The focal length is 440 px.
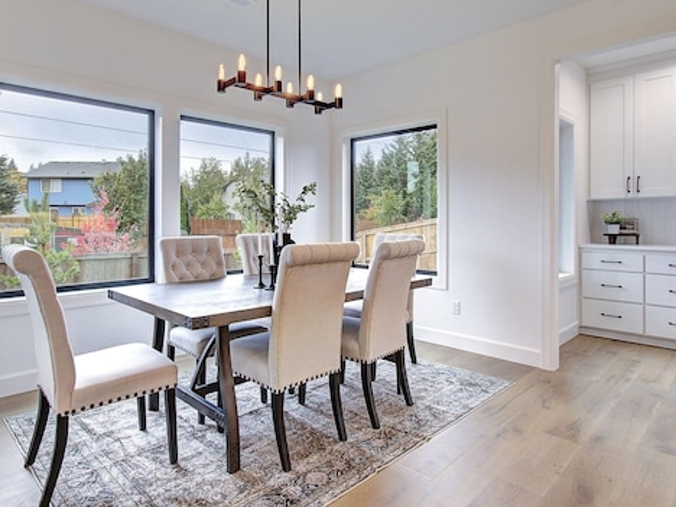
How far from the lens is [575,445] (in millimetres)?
2440

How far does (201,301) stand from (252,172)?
8.24 feet

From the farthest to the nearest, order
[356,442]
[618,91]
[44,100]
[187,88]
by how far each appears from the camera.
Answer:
[618,91], [187,88], [44,100], [356,442]

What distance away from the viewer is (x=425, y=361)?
3777 mm

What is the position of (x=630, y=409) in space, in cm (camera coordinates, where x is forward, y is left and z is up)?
(292, -180, -96)

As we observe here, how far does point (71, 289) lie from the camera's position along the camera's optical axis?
3.26 metres

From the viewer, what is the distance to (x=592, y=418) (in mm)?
2780

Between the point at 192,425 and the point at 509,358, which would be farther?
the point at 509,358

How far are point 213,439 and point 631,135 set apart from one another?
4807mm

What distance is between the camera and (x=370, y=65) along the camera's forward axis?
4.59 metres

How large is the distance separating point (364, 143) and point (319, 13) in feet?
5.92

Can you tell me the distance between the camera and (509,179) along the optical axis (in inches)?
150

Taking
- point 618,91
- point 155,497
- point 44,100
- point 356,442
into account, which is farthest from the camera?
point 618,91

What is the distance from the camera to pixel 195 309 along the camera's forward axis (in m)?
2.02

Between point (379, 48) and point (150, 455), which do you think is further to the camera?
point (379, 48)

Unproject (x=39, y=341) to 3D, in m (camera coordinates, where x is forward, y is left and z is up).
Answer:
(1.87, 1.32, -0.39)

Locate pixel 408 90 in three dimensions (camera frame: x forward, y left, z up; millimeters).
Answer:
(4424, -691, 1644)

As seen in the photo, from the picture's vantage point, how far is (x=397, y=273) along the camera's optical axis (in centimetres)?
261

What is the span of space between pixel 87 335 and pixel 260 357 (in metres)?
1.83

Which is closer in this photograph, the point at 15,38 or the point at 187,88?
the point at 15,38

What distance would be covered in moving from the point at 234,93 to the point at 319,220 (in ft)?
5.55

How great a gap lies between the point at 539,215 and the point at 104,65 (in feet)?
11.9

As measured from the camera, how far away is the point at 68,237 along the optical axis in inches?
128
